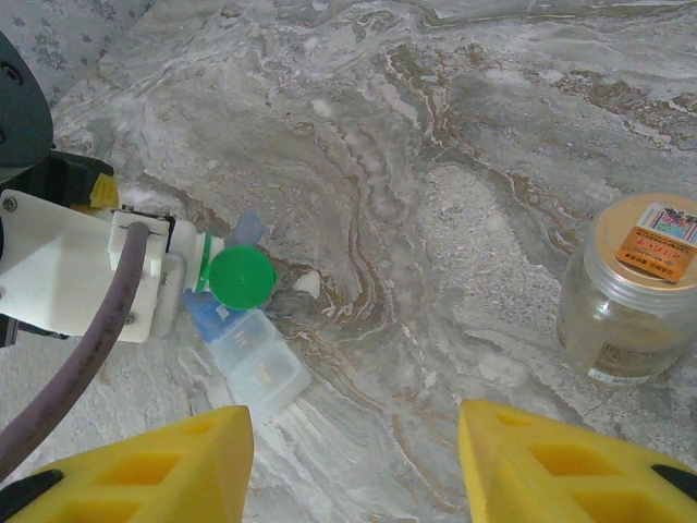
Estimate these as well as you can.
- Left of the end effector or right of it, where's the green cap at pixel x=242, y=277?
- Left.
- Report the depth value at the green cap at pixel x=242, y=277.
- 23.9 cm.
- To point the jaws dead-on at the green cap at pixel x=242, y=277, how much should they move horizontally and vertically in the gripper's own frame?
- 6.1 cm to the left; 3.8 cm down.
